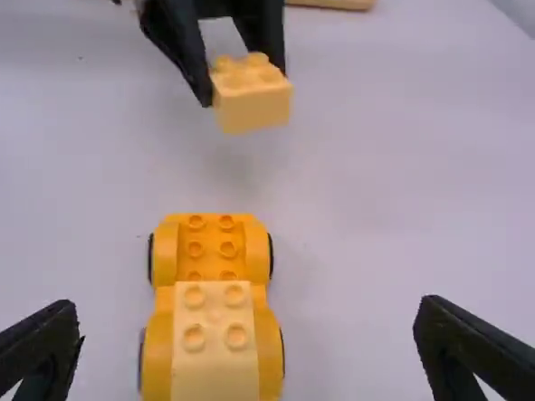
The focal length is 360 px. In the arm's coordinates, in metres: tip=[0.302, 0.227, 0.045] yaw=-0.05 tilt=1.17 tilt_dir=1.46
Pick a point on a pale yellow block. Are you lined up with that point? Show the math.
Pale yellow block: at (214, 365)
Spot straight below the gripper: (233, 366)
Error right in the picture ≈ -0.007 m
Error up in the picture ≈ 0.001 m
Picture right, in the arm's axes = (cos(yaw), sin(yaw)) = (cos(-0.05), sin(-0.05)) = (0.999, -0.050)
Picture up, in the arm's axes = (-sin(yaw), cos(yaw)) = (0.050, 0.999)
Move = error right · picture right + error up · picture up = -0.007 · (0.999, -0.050) + 0.001 · (0.050, 0.999) = (-0.007, 0.001) m
Target = tip + move = (0.302, 0.227) + (-0.007, 0.001) = (0.295, 0.228) m
Length of the move = √((-0.007)² + 0.001²) = 0.007 m
Lined up (within 0.02 m)? 0.007 < 0.02, so yes
